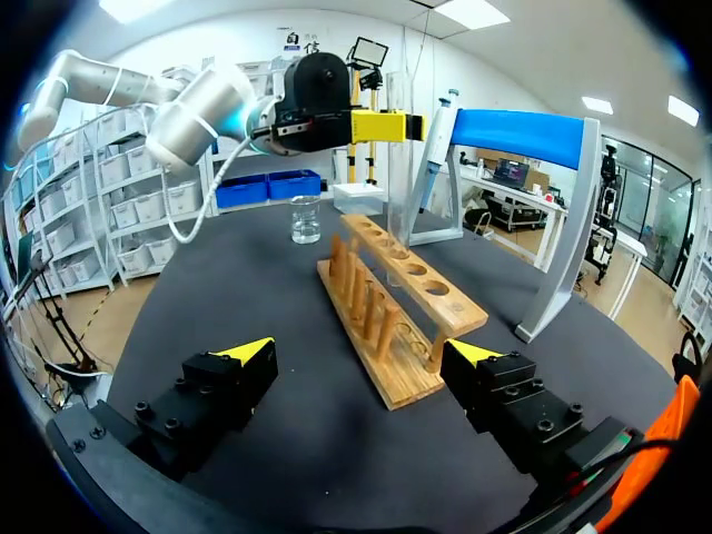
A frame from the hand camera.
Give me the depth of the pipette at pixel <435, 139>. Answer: around 33.0 cm
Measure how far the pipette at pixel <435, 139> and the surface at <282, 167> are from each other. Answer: around 215.0 cm
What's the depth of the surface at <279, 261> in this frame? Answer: around 38.4 cm
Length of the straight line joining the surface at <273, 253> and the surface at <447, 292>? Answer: around 33.5 cm
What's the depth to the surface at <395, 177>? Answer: around 18.3 cm
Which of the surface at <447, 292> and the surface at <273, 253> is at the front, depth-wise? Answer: the surface at <447, 292>
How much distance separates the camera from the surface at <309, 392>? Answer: around 17.7 cm
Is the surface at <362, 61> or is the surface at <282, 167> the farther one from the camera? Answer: the surface at <282, 167>
